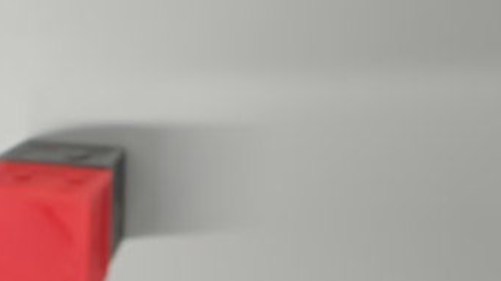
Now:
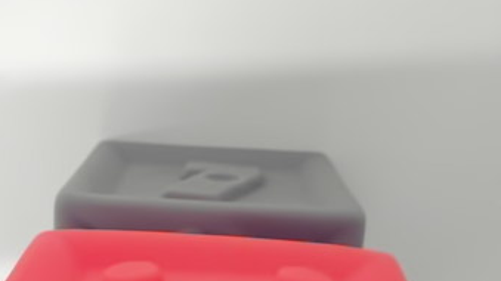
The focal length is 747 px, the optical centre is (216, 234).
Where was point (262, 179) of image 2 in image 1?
[87, 154]
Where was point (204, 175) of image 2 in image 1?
[61, 152]
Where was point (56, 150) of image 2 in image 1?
[5, 143]
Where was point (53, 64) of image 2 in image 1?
[3, 105]
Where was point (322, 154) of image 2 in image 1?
[122, 146]
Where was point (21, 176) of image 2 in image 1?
out of view
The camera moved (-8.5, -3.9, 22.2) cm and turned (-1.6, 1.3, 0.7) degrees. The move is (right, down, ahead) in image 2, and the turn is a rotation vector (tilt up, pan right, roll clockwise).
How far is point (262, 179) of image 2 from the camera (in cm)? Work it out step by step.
In image 1: (87, 154)
Lens distortion: small
Without the rotation = (87, 154) rotated by (1.6, -1.3, -0.7) degrees = (68, 134)
Parallax in x = 68 - 262 = -194 px
Pixels from centre = 68 - 216 = -148 px
Depth = (focal length · move right - pixels from centre · move ahead) / parallax = (747 · (-8.5) - (-148) · 22.2) / (-194) = (-6349.5 - (-3285.6)) / (-194) = -3063.9 / (-194) = 15.8 cm
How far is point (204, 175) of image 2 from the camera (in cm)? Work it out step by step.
In image 1: (61, 152)
Lens distortion: small
Without the rotation = (61, 152) rotated by (1.6, -1.3, -0.7) degrees = (42, 132)
Parallax in x = 42 - 204 = -162 px
Pixels from centre = 42 - 216 = -174 px
Depth = (focal length · move right - pixels from centre · move ahead) / parallax = (747 · (-8.5) - (-174) · 22.2) / (-162) = (-6349.5 - (-3862.8)) / (-162) = -2486.7 / (-162) = 15.3 cm
